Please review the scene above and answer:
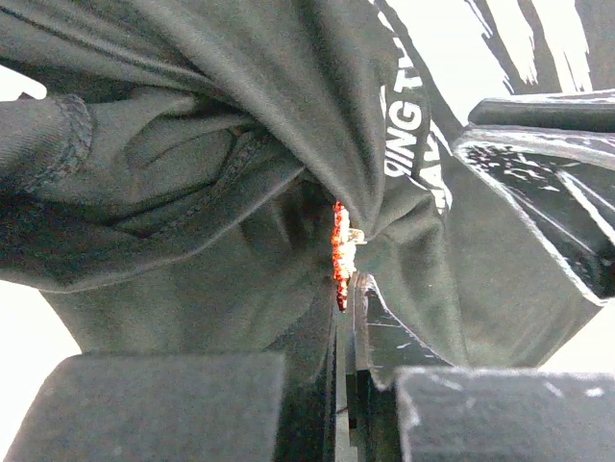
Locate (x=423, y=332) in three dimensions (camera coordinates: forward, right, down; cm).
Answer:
(19.5, 5.6, 4.9)

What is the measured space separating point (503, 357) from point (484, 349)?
2.0cm

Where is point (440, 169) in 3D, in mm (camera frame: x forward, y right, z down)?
(198, 65, -30)

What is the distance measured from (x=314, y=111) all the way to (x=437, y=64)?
0.304 ft

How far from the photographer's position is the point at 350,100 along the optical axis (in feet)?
0.47

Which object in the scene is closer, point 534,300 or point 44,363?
point 44,363

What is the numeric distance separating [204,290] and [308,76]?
8.1 centimetres

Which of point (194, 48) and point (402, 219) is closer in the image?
point (194, 48)

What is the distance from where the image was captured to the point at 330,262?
0.17 meters

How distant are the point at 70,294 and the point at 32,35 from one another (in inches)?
2.86

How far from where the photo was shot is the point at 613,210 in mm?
128

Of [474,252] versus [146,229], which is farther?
[474,252]

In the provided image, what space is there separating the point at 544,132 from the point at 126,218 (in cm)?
13.6

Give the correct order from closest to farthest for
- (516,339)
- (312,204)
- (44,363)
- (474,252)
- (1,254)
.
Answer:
1. (1,254)
2. (44,363)
3. (312,204)
4. (474,252)
5. (516,339)

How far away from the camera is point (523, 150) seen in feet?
0.43

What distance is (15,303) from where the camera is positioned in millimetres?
128

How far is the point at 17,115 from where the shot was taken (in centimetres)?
10.1

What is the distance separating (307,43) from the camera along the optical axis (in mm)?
140

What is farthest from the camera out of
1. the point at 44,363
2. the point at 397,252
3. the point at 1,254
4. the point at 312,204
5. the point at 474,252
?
the point at 474,252

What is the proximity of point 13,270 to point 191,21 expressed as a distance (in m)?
0.08

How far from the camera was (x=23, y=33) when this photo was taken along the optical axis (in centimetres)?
11.9

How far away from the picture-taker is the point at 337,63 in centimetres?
14.2

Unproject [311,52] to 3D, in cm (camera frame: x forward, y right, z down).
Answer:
(14.0, 0.2, -6.0)
